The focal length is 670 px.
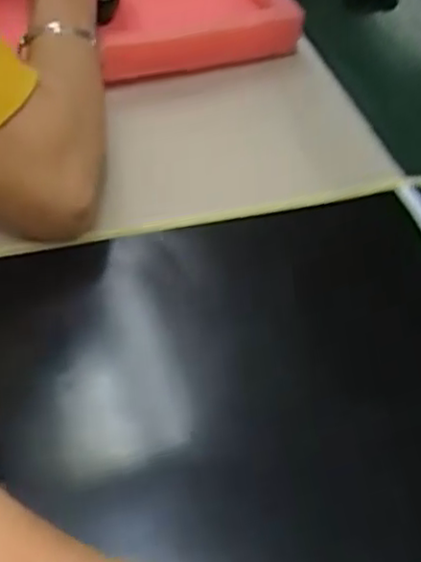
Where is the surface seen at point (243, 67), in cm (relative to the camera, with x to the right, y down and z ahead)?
(2.9, -18.8, 63.0)

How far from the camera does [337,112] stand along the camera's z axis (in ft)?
2.334

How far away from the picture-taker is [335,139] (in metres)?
0.738

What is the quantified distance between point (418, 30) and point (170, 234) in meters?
1.139

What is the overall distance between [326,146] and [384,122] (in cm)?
60.6

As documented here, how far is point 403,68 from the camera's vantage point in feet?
4.003

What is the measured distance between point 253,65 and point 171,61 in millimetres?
80

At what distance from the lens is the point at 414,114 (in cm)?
128.8

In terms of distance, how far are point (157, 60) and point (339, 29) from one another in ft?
2.081

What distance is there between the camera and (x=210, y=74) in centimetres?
61.6

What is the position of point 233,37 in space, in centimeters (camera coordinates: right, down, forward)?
(1.9, -20.2, 59.5)

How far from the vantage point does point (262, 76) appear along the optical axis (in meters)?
0.645

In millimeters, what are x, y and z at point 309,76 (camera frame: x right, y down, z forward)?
(93, -191, 665)

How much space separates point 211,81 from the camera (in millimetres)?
623

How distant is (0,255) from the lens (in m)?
0.452

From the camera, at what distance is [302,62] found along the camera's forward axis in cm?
65.0

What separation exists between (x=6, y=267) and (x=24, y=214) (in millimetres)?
38

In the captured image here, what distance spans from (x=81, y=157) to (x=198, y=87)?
0.219m
